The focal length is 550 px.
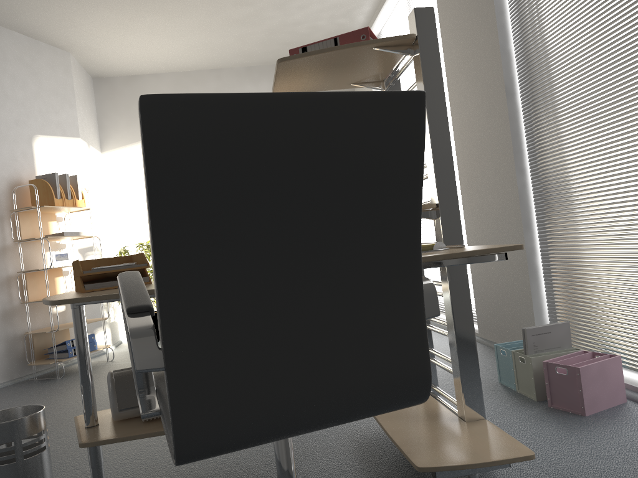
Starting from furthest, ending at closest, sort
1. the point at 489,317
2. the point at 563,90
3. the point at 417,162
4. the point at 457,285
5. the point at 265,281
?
the point at 489,317, the point at 563,90, the point at 457,285, the point at 417,162, the point at 265,281

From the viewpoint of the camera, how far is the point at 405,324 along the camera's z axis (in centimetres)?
104

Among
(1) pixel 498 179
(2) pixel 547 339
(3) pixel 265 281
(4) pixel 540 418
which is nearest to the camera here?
(3) pixel 265 281

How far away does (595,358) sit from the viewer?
2.28 metres

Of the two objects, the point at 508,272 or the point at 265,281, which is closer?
the point at 265,281

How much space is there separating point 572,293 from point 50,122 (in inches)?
182

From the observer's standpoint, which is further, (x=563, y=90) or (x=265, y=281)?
(x=563, y=90)

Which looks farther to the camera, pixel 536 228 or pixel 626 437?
pixel 536 228

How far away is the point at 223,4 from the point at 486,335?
11.5 ft

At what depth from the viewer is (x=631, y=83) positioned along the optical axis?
86.8 inches

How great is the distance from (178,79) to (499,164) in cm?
436

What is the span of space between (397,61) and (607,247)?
1278 mm

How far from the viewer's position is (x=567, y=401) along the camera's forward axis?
224 cm

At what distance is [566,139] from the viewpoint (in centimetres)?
268

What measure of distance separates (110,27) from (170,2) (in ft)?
2.36

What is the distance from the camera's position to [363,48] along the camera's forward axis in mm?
1927

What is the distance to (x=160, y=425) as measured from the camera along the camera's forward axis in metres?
1.78

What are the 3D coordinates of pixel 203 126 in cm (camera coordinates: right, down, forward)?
(-17, -17, 84)

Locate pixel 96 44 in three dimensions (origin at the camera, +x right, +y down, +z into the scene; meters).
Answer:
(-2.15, -1.88, 5.34)

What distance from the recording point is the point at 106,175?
6244 mm

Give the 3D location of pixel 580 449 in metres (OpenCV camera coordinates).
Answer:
(0.88, 0.71, 1.87)

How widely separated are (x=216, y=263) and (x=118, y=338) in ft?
18.4

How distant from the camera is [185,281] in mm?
880
